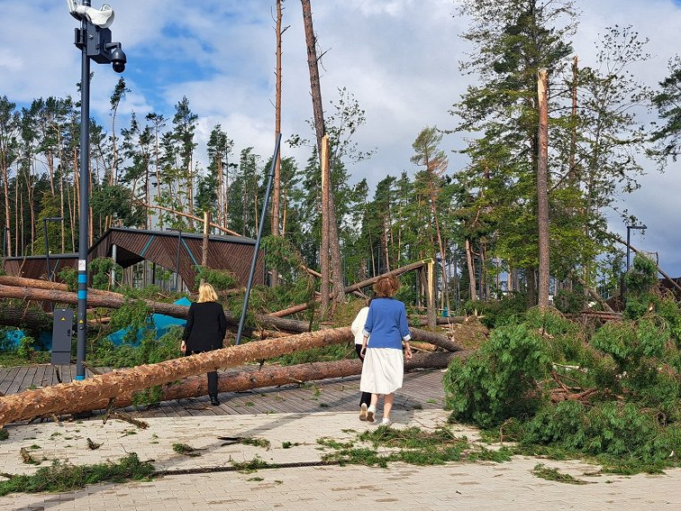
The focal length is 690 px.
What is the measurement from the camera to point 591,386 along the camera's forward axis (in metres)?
7.90

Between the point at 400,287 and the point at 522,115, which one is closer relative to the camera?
the point at 400,287

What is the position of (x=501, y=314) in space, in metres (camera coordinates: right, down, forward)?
(4.70, 1.73, 20.50)

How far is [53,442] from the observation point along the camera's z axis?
6.58 meters

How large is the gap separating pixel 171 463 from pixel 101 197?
2998 cm

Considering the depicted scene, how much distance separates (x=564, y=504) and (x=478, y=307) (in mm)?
17517

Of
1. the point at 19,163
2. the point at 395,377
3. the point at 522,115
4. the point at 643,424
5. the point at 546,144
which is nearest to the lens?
the point at 643,424

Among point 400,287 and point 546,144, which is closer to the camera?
point 400,287

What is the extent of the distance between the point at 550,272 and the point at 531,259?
1.35 metres

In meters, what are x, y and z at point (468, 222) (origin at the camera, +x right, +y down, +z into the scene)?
(4.85, -1.25, 26.65)

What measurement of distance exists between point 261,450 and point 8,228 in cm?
5790

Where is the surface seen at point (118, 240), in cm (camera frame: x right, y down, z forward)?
(-756, -52, 2320)

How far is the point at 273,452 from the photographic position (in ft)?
21.4

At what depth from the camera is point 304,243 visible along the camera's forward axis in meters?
63.1

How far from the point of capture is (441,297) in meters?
57.0

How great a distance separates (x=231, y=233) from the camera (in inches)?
953

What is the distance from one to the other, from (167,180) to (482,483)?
45.5 meters

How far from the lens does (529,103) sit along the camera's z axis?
23347 mm

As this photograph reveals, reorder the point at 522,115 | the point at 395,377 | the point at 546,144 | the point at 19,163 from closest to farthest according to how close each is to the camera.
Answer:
the point at 395,377 < the point at 546,144 < the point at 522,115 < the point at 19,163

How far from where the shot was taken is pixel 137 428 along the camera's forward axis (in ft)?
24.2

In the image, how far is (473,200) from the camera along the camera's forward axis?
27823mm

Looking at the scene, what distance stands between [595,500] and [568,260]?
2027 cm
